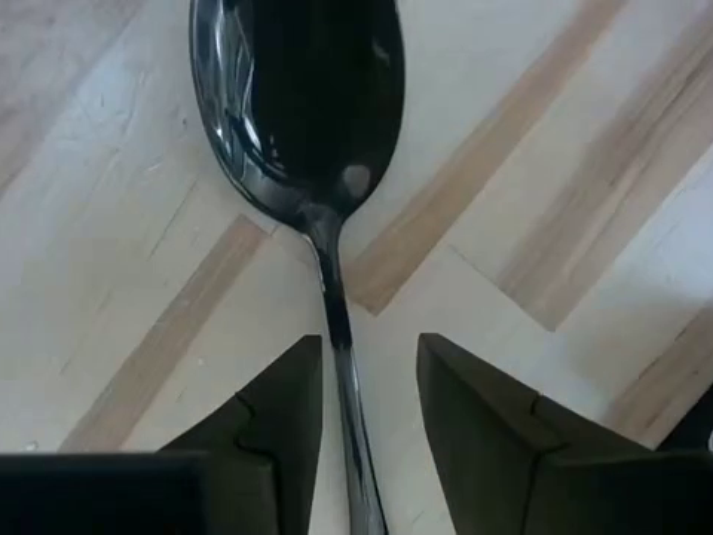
wrist cam up-down from the gripper's centerline to the spoon at (300, 121) (inches) = 2.0 up
side shift to align with the spoon at (300, 121) (inches) = 0.7 left
forward gap from the jaw tips along the gripper's axis to the spoon at (300, 121) (inches) = 0.5
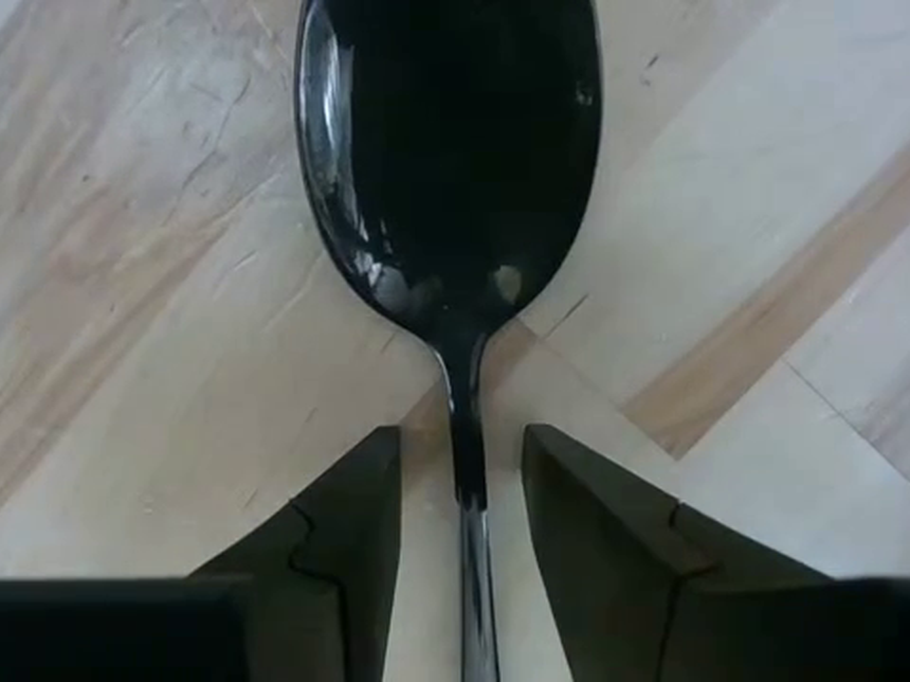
wrist cam up-down from the gripper's centerline to the metal spoon at (448, 173) (inches) = 1.9 up
side shift to align with the metal spoon at (448, 173) (inches) = 0.2 left
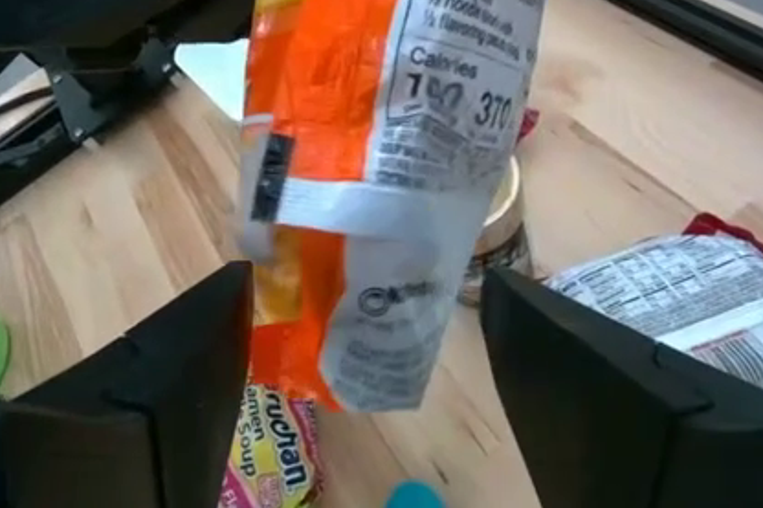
wrist cam up-down from the gripper's centerline to the orange ramen packet (inches) = 1.2 up
